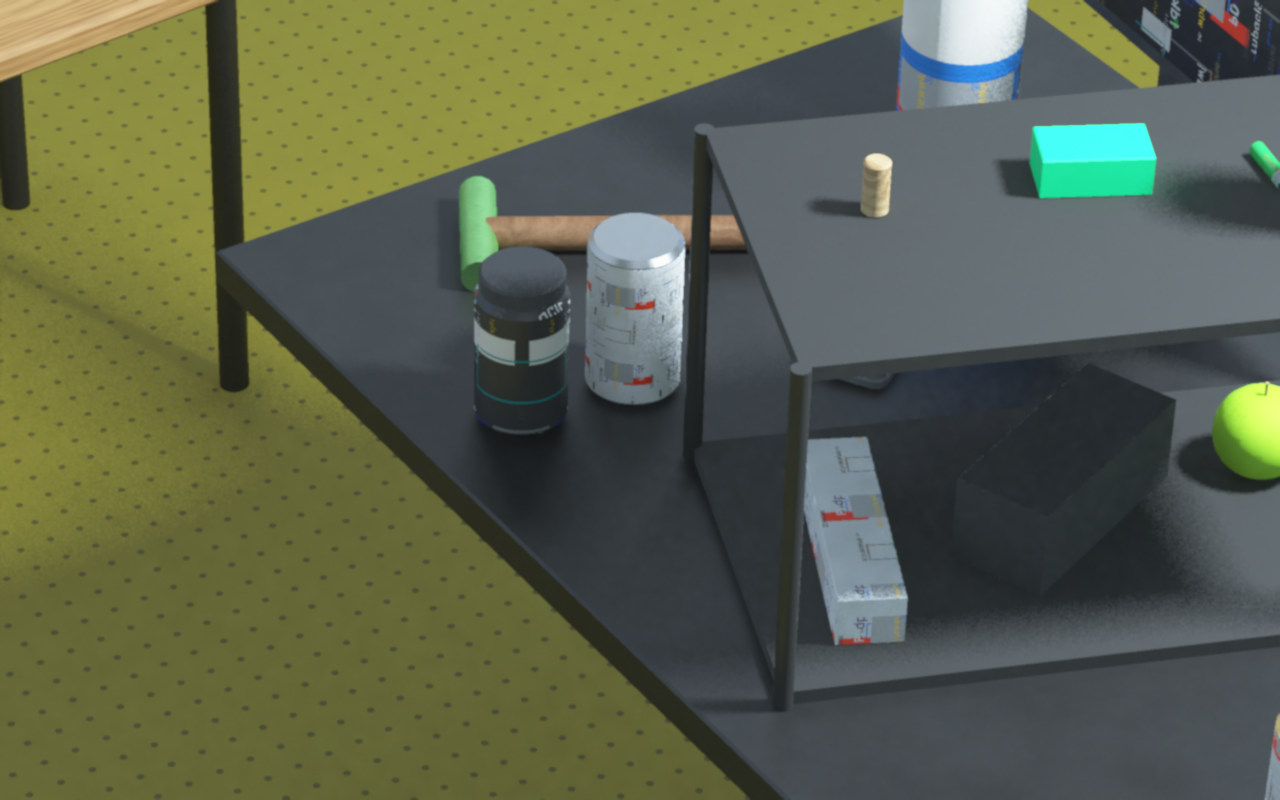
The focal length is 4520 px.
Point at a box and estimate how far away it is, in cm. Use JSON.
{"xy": [853, 543], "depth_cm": 293.2}
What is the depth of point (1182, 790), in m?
2.82
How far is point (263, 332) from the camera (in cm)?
431.5
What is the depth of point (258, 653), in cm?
392.9
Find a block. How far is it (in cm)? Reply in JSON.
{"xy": [1092, 161], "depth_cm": 285.8}
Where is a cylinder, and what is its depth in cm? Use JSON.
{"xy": [876, 185], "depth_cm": 283.4}
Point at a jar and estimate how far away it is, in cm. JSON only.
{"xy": [521, 341], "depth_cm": 304.2}
